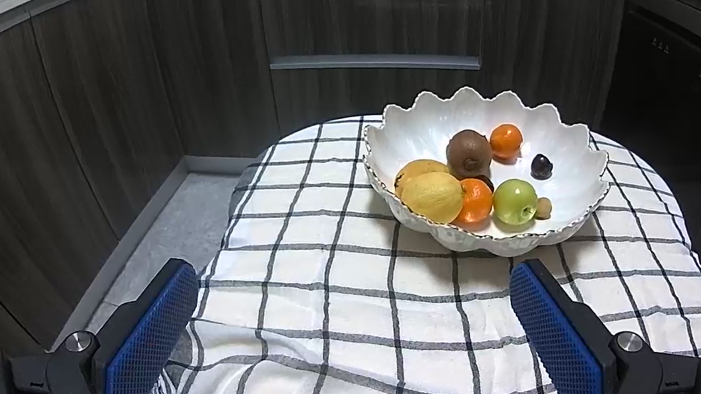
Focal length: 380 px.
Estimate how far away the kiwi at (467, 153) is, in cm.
45.4
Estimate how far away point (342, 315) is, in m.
0.31
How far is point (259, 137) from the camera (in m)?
1.20
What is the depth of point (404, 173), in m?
0.41
